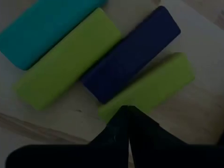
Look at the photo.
Of the point at 75,143 and the point at 152,25, which has the smaller depth? Answer in JSON.
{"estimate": "point at 152,25"}
Tell me: the cyan block at 45,30 or the point at 210,25, which is nearer the camera? Answer in JSON.
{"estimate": "cyan block at 45,30"}
Estimate how far from the lens the purple block at 132,53 is. Report lengths in cm. Answer in JSON.
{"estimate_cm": 10.5}
